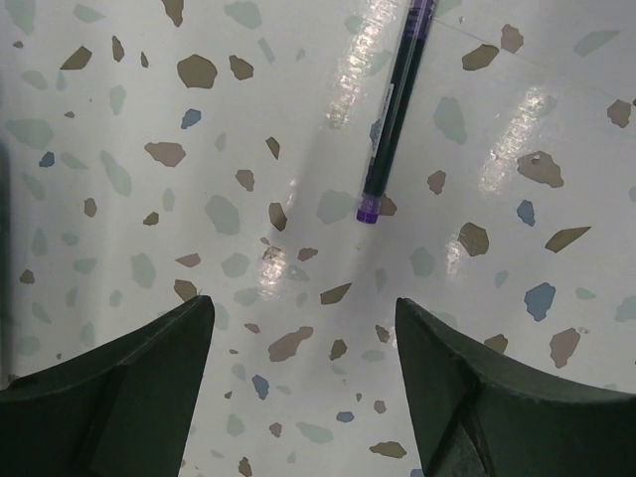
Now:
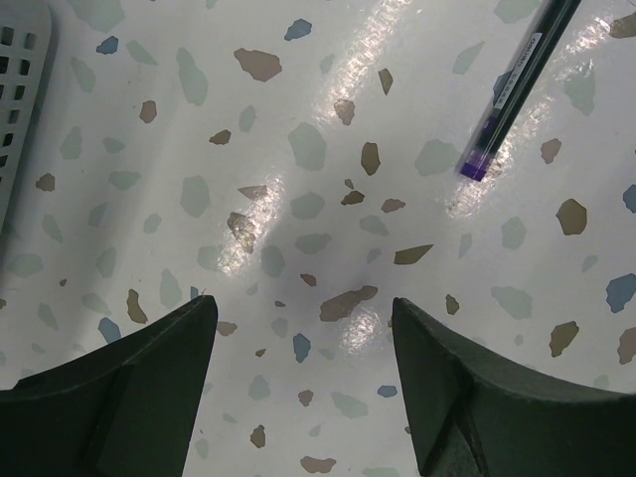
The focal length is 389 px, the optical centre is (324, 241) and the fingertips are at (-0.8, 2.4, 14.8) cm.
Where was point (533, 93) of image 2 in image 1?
[403, 134]
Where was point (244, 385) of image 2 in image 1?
[222, 424]
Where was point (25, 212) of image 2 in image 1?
[17, 303]
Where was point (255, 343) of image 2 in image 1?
[222, 387]
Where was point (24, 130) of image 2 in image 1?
out of view
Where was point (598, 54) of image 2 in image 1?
[457, 88]
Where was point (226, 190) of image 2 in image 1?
[166, 262]
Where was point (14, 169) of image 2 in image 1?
out of view
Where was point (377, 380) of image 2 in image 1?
[333, 408]
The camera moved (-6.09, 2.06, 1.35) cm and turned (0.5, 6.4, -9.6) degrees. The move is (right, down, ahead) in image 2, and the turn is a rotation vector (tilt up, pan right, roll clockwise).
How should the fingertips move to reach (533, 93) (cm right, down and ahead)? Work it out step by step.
Match in image 1: (403, 134)
Lens distortion: small
Corrected for the turn = (403, 134) rotated by (-0.5, -6.4, 9.6) degrees = (375, 150)
Parallax in x = 375 - 533 = -158 px
Pixels from centre = 375 - 324 = 51 px
Depth = (focal length * move right - pixels from centre * move ahead) / parallax = (389 * (-6.09) - 51 * 1.35) / (-158) = (-2369.01 - 68.85) / (-158) = -2437.86 / (-158) = 15.4 cm
Right of the camera: about 8.4 cm
Down from the camera: about -6.0 cm
Offset = (right, down, depth) - fingertips = (8.4, -6.0, 15.4) - (-0.8, 2.4, 14.8) = (9.2, -8.4, 0.6) cm
Between the fingers? no
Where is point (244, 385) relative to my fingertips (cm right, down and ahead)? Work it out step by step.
Match in image 1: (222, 424)
Lens distortion: small
Corrected for the turn = (222, 424) rotated by (-0.5, -6.4, 9.6) degrees = (142, 412)
Parallax in x = 142 - 244 = -102 px
Pixels from centre = 142 - 324 = -182 px
Depth = (focal length * move right - pixels from centre * move ahead) / parallax = (389 * (-6.09) - (-182) * 1.35) / (-102) = (-2369.01 - (-245.7)) / (-102) = -2123.31 / (-102) = 20.8 cm
Right of the camera = (x - centre x) * depth / focal length = (244 - 324) * 20.8 / 389 = -4.3 cm
Down from the camera = (y - centre y) * depth / focal length = (385 - 241) * 20.8 / 389 = 7.7 cm
Offset = (right, down, depth) - fingertips = (-4.3, 7.7, 20.8) - (-0.8, 2.4, 14.8) = (-3.5, 5.3, 6.0) cm
Between the fingers? no
